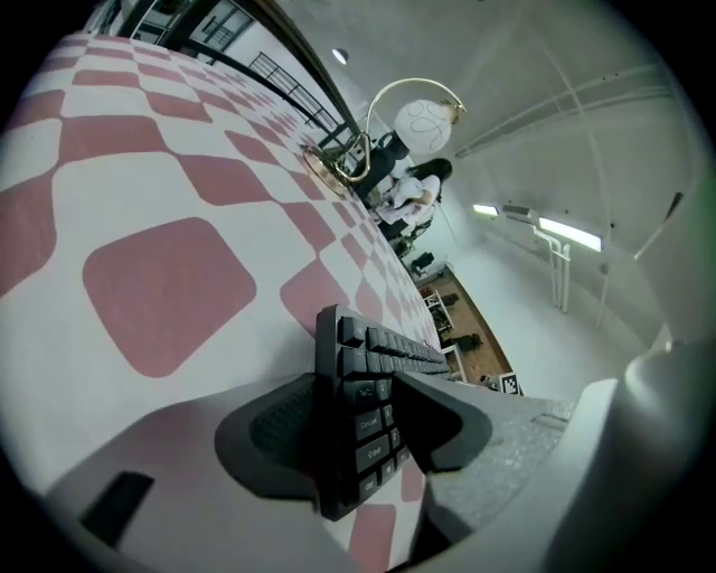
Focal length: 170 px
Operator: Which object, the keyboard at column 352, row 415 or pixel column 331, row 245, has more distance to the camera?
Robot: Pixel column 331, row 245
Operator: If I'm looking through this camera, how far away is pixel column 279, row 328? [centimetres]
Robot: 10.7 centimetres
Operator: Estimate the distance from the camera to pixel column 436, row 229. [centimetres]
Robot: 523.4 centimetres
Operator: Of pixel column 402, row 282 and pixel column 337, row 364, which sits deeper in the scene?
Robot: Pixel column 402, row 282
Operator: what's the real distance pixel column 279, row 328 to pixel column 223, row 340
[centimetres]
Robot: 3.8 centimetres
